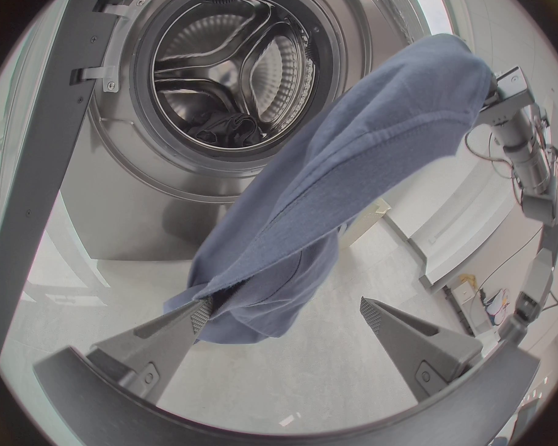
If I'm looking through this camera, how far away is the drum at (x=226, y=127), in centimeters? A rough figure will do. 30 cm.
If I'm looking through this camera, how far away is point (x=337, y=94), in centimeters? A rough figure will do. 23 cm.
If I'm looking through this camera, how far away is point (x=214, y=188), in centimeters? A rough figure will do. 29 cm.
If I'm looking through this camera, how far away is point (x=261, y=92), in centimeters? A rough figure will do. 41 cm.
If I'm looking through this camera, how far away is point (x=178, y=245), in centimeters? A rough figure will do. 35 cm.
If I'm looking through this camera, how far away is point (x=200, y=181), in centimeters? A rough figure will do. 27 cm.
